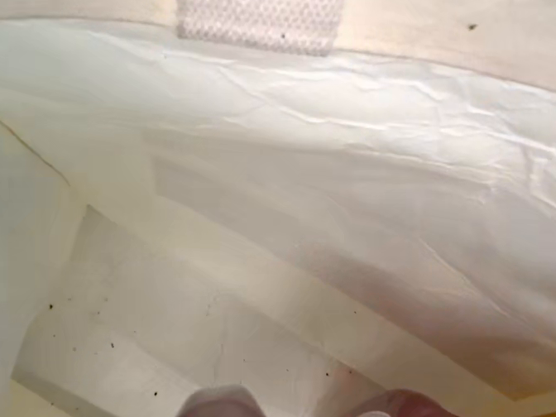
### Can you estimate how far the surface at (318, 86) is from the surface at (500, 248)?
~11.0 centimeters

### Can you estimate how far the surface at (491, 95) is from the surface at (386, 105)?
~2.6 centimeters

### Can you estimate how far the surface at (510, 79) is from the surface at (241, 364)?
~26.2 centimeters

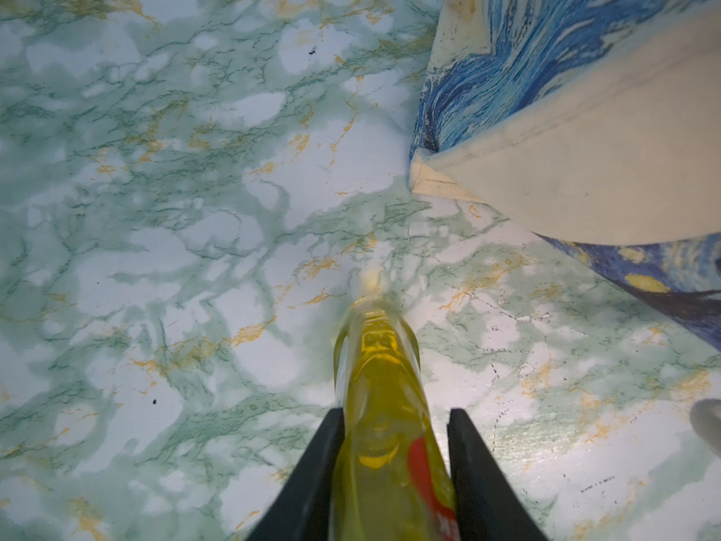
### Can you estimate how far the surface at (432, 233) is from the surface at (279, 239)?
~11.6 centimeters

### Can you estimate how far the surface at (291, 95) is from the surface at (412, 159)?
~10.7 centimeters

### Can you estimate how far the surface at (193, 363) is from the surface at (51, 184)?
~16.3 centimeters

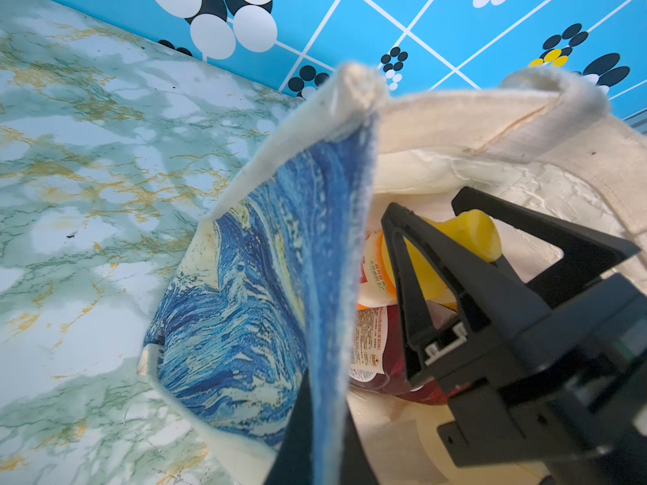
### Can you estimate how far the surface at (183, 382) is from the surface at (570, 152)?
~29.4 centimeters

### Can you estimate how far the surface at (66, 169) is from the surface at (516, 181)?
~36.3 centimeters

### Can you estimate how far the surface at (173, 431) is from the surface at (350, 142)?
~28.7 centimeters

